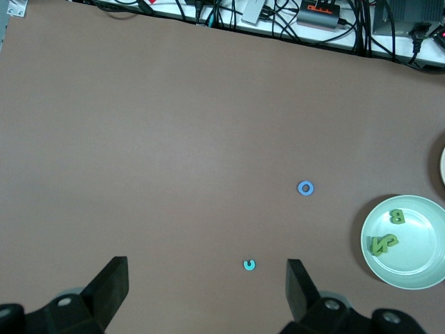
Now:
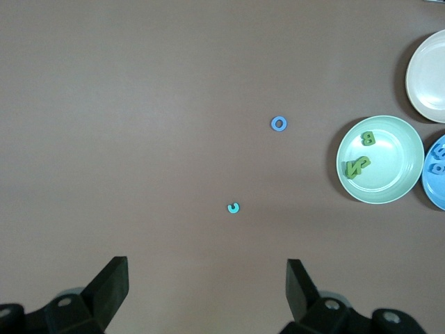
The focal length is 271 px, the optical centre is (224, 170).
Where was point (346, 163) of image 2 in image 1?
[372, 239]
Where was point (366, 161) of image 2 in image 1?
[394, 239]
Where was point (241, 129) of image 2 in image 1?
[268, 188]
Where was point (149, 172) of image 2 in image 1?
[174, 215]
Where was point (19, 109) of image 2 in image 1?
[74, 141]
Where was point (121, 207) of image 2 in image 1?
[141, 244]
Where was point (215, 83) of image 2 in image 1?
[249, 141]
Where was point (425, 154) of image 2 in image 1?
out of view
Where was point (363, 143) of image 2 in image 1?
[392, 221]
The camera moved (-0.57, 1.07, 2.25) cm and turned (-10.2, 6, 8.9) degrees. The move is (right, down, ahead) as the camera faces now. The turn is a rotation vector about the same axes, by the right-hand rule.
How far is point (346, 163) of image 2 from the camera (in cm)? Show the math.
Same point in image 1: (372, 239)
Lens distortion: small
Corrected for the turn = (372, 239) rotated by (10.2, -6, -8.9) degrees = (339, 168)
Shift in x = 339 - 346 = -7 px, too small to triangulate
Depth ~ 61.3 cm
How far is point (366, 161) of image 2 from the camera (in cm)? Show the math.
Same point in image 1: (394, 239)
Lens distortion: small
Corrected for the turn = (394, 239) rotated by (10.2, -6, -8.9) degrees = (358, 164)
Shift in x = 358 - 366 = -8 px, too small to triangulate
Depth ~ 61.1 cm
